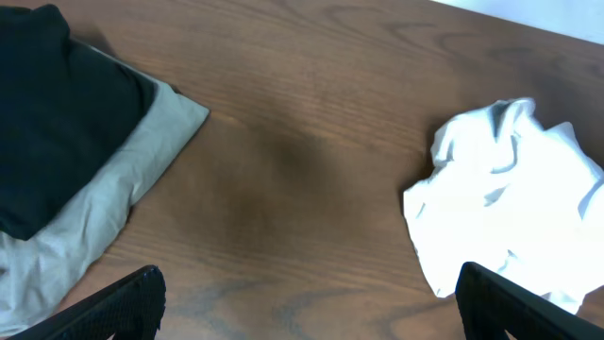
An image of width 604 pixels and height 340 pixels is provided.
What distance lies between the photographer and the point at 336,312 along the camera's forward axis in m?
0.34

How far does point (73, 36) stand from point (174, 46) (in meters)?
0.13

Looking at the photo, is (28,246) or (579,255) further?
(579,255)

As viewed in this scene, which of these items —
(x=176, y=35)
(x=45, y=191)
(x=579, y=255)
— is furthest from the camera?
(x=176, y=35)

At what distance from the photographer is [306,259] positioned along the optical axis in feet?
1.16

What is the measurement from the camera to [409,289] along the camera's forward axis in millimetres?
361

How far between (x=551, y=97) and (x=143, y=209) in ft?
2.20

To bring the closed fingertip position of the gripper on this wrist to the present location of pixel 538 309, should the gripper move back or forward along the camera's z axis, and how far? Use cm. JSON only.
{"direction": "back", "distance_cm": 3.1}

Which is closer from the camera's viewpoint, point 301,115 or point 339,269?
point 339,269

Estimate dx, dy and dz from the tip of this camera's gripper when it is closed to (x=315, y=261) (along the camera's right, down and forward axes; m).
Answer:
(0.014, 0.071, 0.259)

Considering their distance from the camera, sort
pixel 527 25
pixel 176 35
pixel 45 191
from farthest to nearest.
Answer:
pixel 527 25 → pixel 176 35 → pixel 45 191

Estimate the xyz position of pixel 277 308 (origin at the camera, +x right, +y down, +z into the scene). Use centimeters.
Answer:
(-2.9, 14.8, 32.7)

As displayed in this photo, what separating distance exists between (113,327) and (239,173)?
1.010ft

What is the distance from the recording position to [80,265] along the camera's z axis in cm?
27.9

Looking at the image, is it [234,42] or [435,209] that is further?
[234,42]

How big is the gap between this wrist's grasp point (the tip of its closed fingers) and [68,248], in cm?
27.1

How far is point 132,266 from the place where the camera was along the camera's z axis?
316mm

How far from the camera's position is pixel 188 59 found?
424 mm

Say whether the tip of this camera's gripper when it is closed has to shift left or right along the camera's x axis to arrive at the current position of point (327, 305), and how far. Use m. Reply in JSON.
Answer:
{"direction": "right", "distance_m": 0.027}

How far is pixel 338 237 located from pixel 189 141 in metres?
0.22

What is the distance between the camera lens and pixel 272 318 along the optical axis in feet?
1.06

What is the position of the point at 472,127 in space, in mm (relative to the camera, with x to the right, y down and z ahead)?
(214, -54, 389)

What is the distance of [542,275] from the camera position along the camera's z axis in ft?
1.11

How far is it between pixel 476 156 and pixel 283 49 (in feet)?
1.01

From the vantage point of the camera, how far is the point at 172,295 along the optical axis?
31.3cm

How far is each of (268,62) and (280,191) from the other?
0.20 m

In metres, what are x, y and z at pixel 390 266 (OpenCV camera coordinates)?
(0.103, 0.116, 0.367)
